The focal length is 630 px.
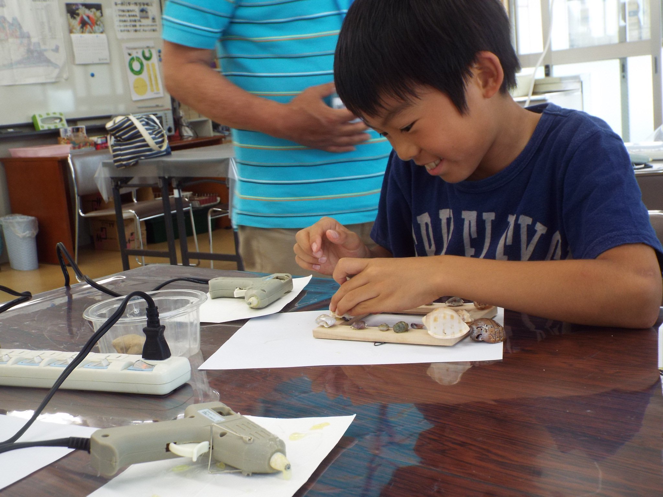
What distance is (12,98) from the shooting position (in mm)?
4309

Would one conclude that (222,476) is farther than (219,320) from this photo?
No

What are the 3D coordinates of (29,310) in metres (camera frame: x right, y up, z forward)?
(-0.47, -0.10, 0.97)

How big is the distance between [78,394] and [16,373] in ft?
0.28

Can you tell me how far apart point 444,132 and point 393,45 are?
0.13m

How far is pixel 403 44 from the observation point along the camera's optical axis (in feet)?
2.59

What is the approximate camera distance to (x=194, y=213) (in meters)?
5.02

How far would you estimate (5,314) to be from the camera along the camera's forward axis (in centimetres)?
95

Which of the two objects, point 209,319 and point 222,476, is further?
point 209,319

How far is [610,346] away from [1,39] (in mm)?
4636

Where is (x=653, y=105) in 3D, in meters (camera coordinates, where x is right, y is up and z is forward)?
(2.43, 1.07, 4.72)

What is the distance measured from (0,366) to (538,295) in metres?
0.60

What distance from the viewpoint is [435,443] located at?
18.6 inches

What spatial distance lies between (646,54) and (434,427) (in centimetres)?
504

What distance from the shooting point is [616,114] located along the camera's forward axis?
4.96 meters

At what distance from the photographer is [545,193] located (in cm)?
90

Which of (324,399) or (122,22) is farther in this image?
(122,22)

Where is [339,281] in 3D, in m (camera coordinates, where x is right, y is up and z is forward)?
(0.01, -0.04, 0.81)

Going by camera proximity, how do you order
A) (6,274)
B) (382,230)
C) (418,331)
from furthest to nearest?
(6,274), (382,230), (418,331)

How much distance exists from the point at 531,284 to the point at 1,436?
57 cm

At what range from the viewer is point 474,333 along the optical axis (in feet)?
2.24

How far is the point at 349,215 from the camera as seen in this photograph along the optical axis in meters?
1.20

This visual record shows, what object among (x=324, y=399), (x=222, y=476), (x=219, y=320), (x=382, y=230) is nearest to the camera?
(x=222, y=476)
